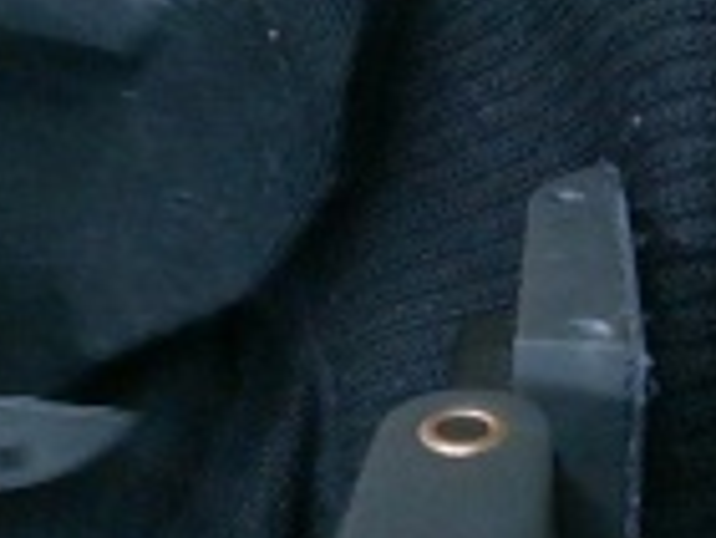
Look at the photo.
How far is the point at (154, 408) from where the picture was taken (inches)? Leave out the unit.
5.6

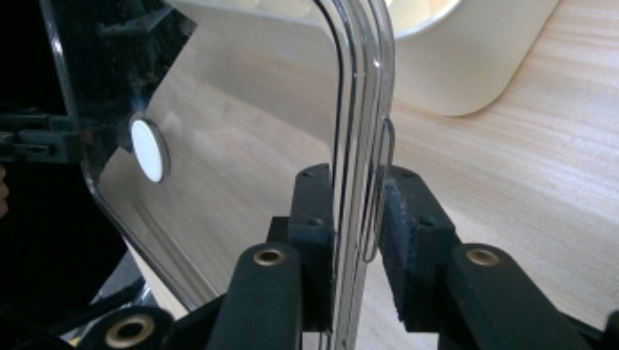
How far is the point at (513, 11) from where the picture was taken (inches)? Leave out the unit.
6.2

